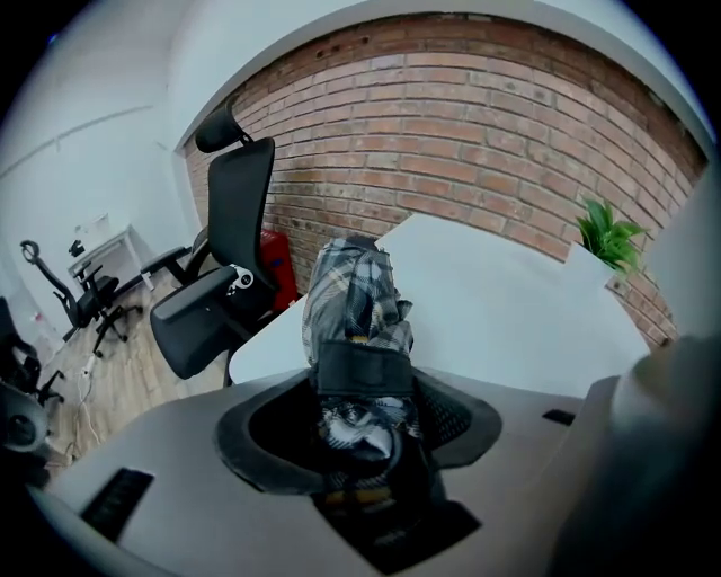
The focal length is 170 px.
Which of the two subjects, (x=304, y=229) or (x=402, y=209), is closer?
(x=402, y=209)

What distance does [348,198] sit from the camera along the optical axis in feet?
2.104

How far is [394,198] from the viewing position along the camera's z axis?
0.555 meters

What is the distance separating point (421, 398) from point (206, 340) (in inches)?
26.28

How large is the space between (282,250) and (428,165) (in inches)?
34.46

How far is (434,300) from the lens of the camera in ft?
0.755

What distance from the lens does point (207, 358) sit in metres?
0.457

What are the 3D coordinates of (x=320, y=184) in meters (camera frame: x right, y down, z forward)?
(-0.174, -0.449, 0.664)

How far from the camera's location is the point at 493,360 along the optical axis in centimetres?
15.9

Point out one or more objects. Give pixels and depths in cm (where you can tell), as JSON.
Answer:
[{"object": "umbrella", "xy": [355, 298]}, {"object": "small green leafy plant", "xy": [610, 232]}, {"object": "black office chair", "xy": [227, 271], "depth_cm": 41.2}, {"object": "flat white table", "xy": [507, 328], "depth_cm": 19.0}]

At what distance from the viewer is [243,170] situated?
49.4 centimetres

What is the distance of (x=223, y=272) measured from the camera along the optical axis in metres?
0.408

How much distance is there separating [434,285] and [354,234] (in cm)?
54.1

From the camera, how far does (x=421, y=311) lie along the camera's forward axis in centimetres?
21.5

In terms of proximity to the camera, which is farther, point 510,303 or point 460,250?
point 460,250

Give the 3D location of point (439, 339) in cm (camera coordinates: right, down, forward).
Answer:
(9.2, 6.1, 18.3)

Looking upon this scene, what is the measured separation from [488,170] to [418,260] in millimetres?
393
